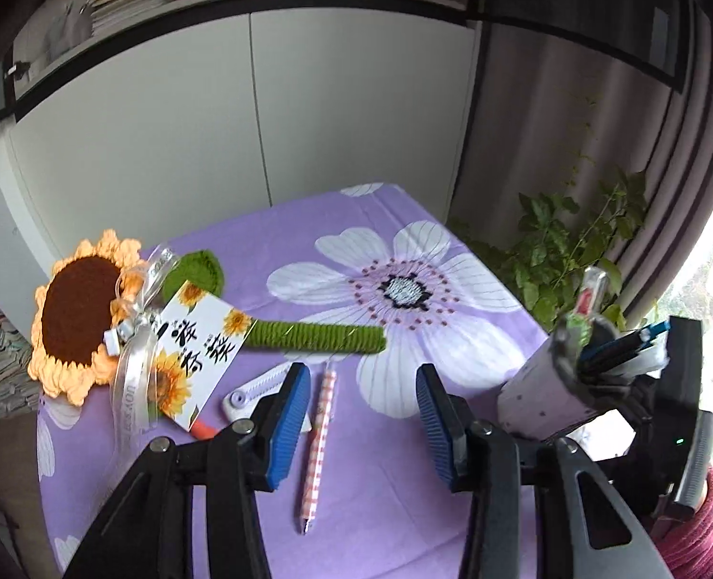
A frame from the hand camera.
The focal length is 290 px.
[request] How far does the camera sit from the surface at <388, 473>? Reply in plain English.
[reply] Looks like 17.7 cm.
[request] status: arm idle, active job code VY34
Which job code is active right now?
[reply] The active job code is VY34.
[request] Say which is more distant from the camera: the printed card located at <194, 348> or the leafy plant located at <571, 252>. Reply in plain English.
[reply] The leafy plant, by depth.
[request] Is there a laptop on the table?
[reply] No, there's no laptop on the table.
[request] The surface at <565, 442> nearer to the lens than the pink checked pen located at <318, 438>? True or false?
[reply] true
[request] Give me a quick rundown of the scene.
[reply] A table with a purple floral cloth holds a crocheted bloom with a card and ribbon, a checked pen and a cup of pens. Two black gripper jaws with blue pads reach in from the bottom. Behind the table are pale cabinet doors, a green plant and a curtain.
[request] Compute the depth of the surface at <502, 404> in camera coordinates. Reply in plain English.
[reply] 19.6 cm or so.
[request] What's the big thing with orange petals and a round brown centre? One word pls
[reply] Sunflower
